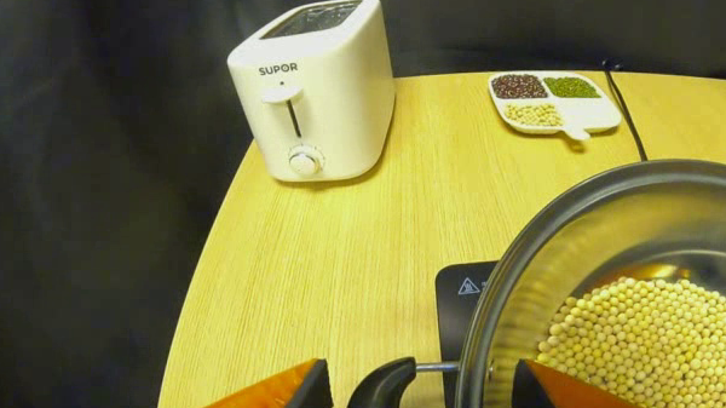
How far off is the wood table at (324, 251) from whoever took this picture? Use a full sentence.
Answer:
The camera is separated from the wood table at (324, 251) by 34.4 centimeters.
Could you estimate how far the surface at (586, 92) is from the camera? Use a full sentence.
Answer:
From the viewpoint of this photo, the surface at (586, 92) is 44.1 centimeters away.
The surface at (228, 38) closer than the surface at (673, 392)? Reply YES or NO.
Answer:
NO
